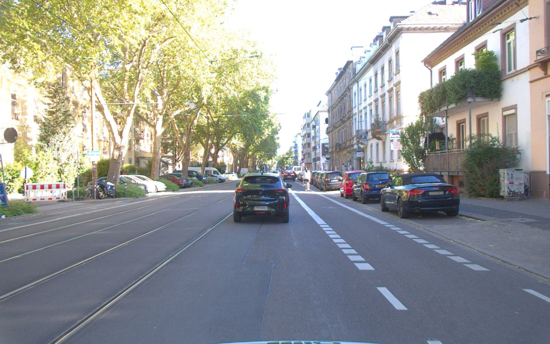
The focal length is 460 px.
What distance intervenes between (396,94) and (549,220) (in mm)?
27991

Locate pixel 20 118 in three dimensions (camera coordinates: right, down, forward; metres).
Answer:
(-22.23, -4.17, 39.74)

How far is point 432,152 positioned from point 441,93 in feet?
11.5

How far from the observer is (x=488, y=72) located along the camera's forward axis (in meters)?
21.2

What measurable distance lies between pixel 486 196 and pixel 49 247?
17.0m

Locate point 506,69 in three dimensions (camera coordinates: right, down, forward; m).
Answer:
(10.29, -4.28, 20.93)

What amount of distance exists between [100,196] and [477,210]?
21.9 metres

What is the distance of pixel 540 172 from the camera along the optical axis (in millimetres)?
18085

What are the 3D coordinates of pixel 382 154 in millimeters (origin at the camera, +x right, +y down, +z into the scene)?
(10039, -1352, 45163)

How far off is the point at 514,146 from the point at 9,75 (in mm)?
37671

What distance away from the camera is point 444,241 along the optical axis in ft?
33.7

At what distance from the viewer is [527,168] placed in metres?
19.2

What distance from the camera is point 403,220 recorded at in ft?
47.8

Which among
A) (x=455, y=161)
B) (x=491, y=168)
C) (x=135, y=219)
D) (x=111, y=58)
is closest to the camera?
(x=135, y=219)

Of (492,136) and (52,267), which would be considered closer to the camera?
(52,267)

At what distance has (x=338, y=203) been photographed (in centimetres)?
2284

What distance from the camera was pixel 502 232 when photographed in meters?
10.9

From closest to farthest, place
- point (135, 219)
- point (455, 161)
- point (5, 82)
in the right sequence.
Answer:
point (135, 219) < point (455, 161) < point (5, 82)

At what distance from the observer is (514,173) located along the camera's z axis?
59.6 ft

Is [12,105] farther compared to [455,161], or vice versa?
[12,105]

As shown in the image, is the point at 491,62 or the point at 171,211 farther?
the point at 491,62

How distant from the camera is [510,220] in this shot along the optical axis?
1247cm

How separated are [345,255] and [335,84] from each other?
229 feet
